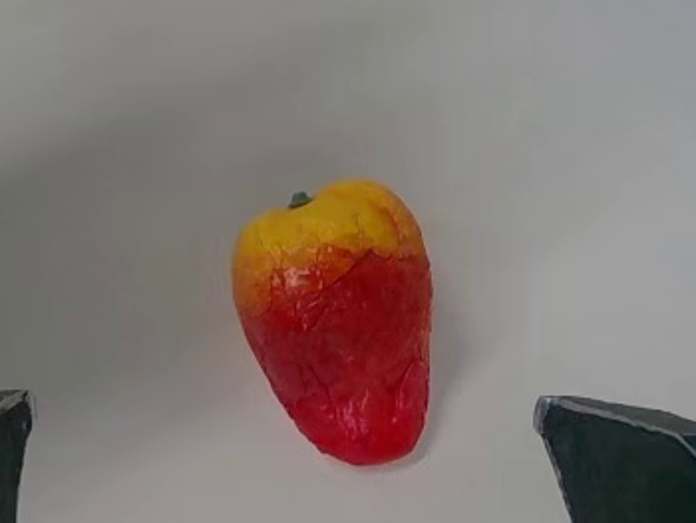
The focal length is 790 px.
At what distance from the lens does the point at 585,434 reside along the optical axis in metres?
0.094

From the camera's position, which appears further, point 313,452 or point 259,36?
point 259,36

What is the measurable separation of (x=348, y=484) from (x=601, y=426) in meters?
0.122

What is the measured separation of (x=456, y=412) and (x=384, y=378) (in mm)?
33

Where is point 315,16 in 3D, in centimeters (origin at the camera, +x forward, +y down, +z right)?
(26.7, -8.0, -1.1)

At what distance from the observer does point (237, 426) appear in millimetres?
204

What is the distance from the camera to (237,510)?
194 mm

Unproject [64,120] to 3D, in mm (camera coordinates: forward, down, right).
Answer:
(234, -43, -86)

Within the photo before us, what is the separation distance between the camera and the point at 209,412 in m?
0.203

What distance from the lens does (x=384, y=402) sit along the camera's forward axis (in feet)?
0.646

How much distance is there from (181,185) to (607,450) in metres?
0.166

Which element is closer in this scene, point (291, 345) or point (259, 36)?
point (291, 345)

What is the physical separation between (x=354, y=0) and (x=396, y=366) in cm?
13.7

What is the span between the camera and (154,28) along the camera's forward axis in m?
0.253

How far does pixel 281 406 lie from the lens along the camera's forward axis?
20.9 centimetres

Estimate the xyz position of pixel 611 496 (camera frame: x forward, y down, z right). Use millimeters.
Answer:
(90, 26, 29)

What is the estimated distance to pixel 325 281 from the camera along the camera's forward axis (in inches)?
7.09

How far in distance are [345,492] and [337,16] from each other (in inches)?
6.11

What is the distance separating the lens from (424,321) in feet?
0.647
